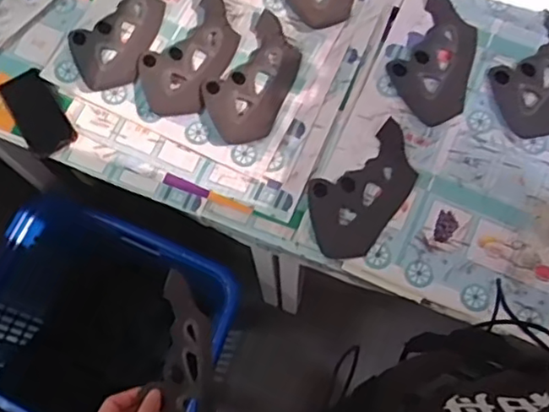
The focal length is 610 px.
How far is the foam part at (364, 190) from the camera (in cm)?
90.8
